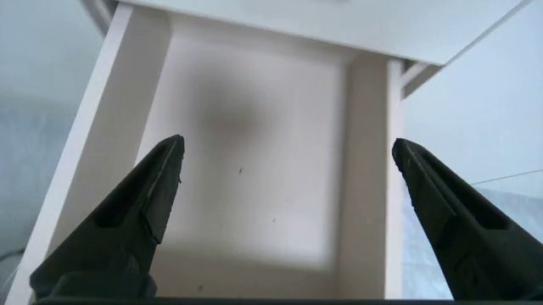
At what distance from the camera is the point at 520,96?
0.329 metres

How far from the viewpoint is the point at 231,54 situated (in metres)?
0.444

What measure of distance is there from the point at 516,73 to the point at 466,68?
0.055 metres

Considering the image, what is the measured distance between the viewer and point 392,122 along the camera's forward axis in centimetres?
31.9

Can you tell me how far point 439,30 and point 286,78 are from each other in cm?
23.7

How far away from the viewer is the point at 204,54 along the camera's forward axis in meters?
0.439

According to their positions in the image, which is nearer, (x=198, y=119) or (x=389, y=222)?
(x=389, y=222)

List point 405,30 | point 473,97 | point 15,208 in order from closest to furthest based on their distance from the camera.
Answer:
point 405,30 < point 473,97 < point 15,208

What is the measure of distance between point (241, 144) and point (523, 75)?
0.340 meters

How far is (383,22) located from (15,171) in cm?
90.4

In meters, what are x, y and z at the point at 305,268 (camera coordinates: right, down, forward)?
(0.049, 0.163, 0.387)

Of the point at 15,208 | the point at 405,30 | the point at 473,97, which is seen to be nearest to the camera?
the point at 405,30

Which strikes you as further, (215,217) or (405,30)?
(215,217)

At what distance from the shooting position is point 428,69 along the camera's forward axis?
30.5cm

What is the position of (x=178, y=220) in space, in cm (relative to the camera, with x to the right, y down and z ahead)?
(-12.4, 9.4, 37.6)

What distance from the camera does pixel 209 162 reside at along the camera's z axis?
399 mm

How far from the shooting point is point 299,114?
43.0 cm

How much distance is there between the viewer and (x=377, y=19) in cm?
23.5

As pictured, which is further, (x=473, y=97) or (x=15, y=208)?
(x=15, y=208)

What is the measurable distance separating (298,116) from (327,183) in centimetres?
11.1

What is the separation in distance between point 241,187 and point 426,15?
28.9 cm

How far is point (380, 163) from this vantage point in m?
0.326

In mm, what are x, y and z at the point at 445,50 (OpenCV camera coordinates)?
(168, -97, 264)
